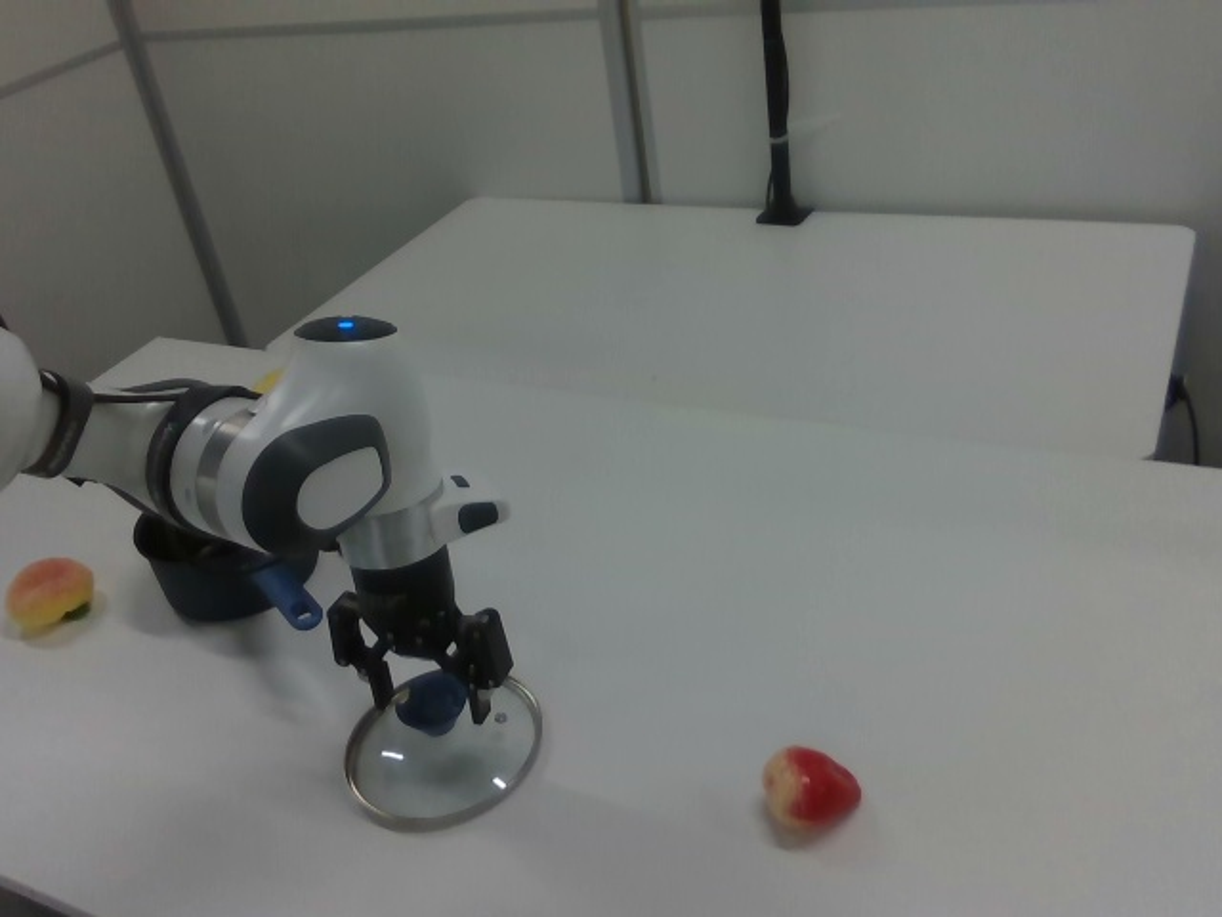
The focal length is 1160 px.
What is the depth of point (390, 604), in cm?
86.6
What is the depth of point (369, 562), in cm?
84.1
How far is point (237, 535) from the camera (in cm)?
73.9
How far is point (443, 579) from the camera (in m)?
0.88
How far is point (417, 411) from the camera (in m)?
0.81
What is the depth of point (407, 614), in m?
0.87
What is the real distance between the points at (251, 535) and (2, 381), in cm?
20.1
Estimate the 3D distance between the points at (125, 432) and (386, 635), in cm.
25.9
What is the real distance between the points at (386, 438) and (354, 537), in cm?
8.6
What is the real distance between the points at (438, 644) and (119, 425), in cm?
29.2
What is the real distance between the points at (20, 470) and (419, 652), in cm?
39.4
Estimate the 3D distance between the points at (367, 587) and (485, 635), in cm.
9.7
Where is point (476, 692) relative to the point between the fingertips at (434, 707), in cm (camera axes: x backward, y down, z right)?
3.8, -2.0, 3.9
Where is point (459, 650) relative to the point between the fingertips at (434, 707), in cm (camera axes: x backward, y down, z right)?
3.6, -5.4, 2.5
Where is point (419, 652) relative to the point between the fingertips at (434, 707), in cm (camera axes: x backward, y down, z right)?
4.5, -5.4, -0.5
